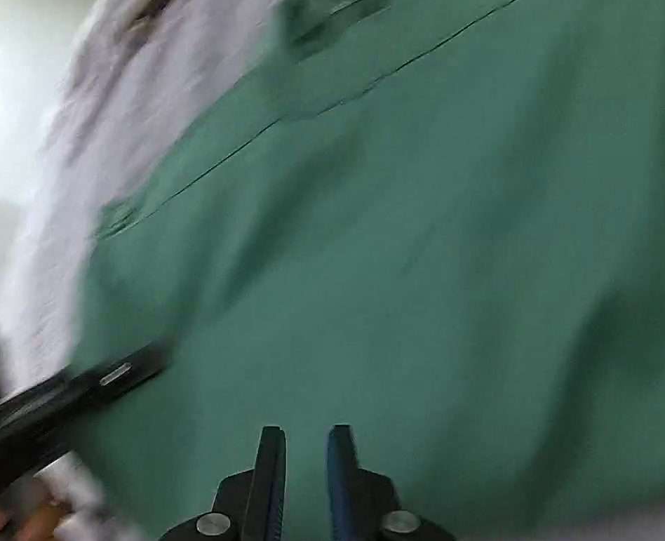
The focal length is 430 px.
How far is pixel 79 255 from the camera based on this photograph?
42.8 centimetres

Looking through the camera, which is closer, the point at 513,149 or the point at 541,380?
the point at 541,380

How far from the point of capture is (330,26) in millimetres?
274

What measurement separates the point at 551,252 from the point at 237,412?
0.163m

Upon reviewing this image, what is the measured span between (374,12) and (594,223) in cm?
20.2

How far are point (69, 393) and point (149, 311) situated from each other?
0.081 meters

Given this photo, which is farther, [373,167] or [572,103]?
[373,167]

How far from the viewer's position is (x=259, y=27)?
333 millimetres

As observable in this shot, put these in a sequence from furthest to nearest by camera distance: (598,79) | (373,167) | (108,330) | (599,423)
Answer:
(108,330) > (373,167) > (598,79) > (599,423)

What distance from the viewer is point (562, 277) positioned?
0.142m

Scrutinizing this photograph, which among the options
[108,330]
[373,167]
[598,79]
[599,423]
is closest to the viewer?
[599,423]

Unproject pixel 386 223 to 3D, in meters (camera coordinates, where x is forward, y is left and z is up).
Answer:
(0.196, -0.025, 0.022)

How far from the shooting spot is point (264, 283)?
230 mm

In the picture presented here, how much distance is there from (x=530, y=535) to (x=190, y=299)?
8.84 inches

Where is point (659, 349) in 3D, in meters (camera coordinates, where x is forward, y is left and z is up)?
(0.115, -0.113, -0.022)

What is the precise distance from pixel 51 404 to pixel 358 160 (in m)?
0.220

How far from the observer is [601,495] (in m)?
0.114

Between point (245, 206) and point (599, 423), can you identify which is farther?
point (245, 206)

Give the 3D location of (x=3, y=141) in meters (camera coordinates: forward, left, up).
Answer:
(1.256, 1.232, 0.551)

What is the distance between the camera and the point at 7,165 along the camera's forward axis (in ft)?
4.154

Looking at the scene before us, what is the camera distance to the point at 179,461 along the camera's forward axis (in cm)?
21.1

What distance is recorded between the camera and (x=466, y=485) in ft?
0.448
